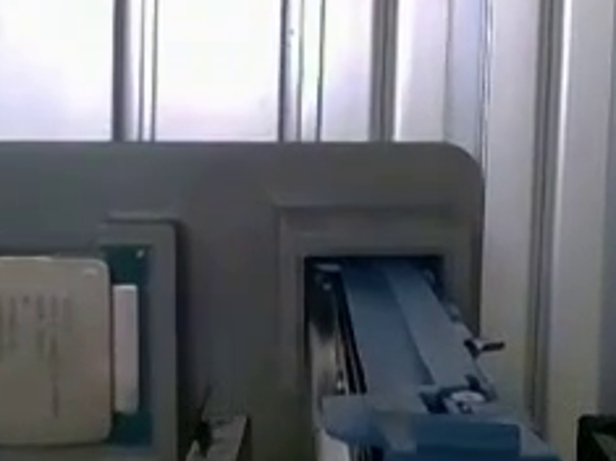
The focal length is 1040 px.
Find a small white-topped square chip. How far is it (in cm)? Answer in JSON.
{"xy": [27, 320], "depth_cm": 23.1}
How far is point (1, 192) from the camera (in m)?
0.24
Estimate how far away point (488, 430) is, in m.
0.13
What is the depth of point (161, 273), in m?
0.24
